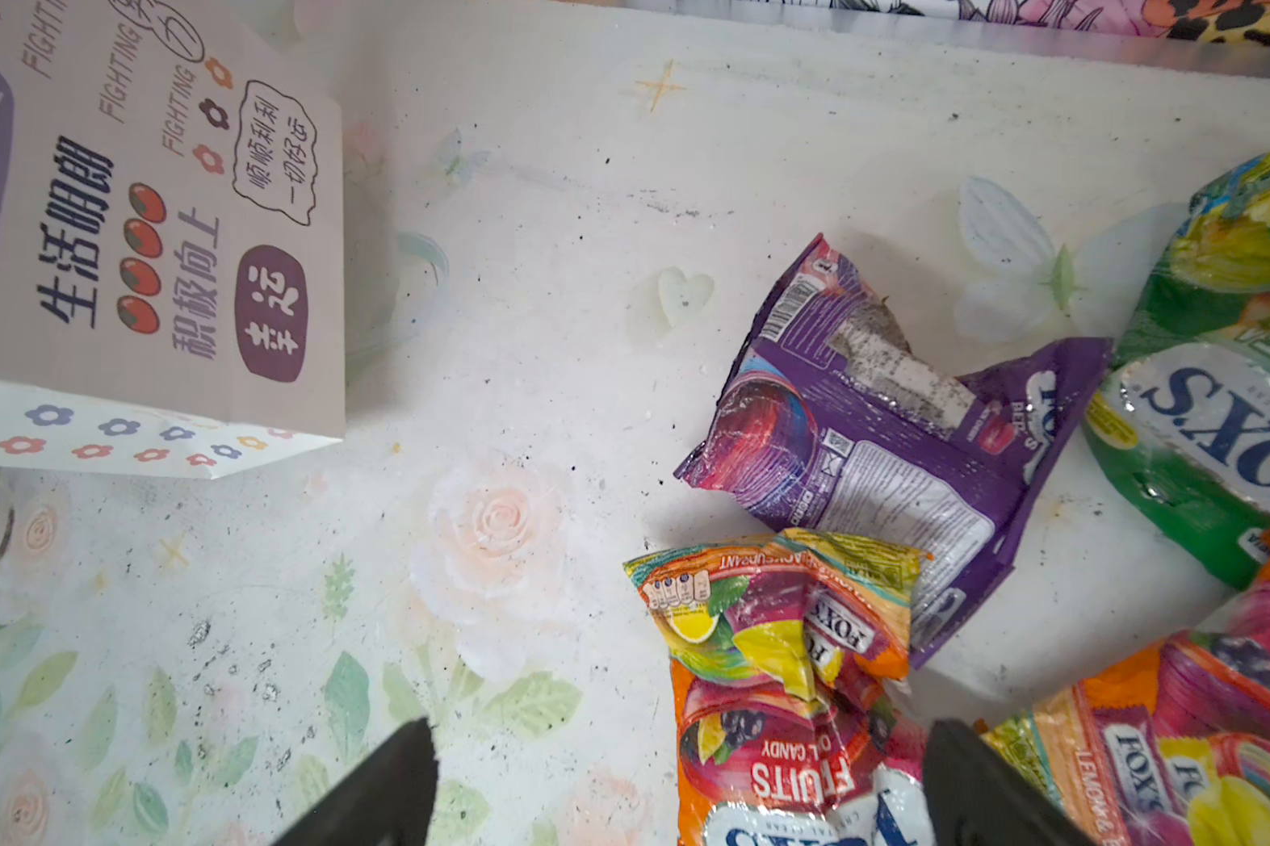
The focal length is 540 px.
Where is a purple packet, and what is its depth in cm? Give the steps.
Position in the image: (867, 432)
Edges: (734, 359), (1029, 512)
Size in the image = sqrt((1029 - 734)**2 + (512 - 359)**2) = 332 px
Actual size ~ 13.1 cm
Depth = focal length * actual size / size in the image = 540 * 13.1 / 332 = 21.3 cm
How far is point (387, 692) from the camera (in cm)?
30.1
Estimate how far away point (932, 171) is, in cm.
28.7
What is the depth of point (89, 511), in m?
0.39
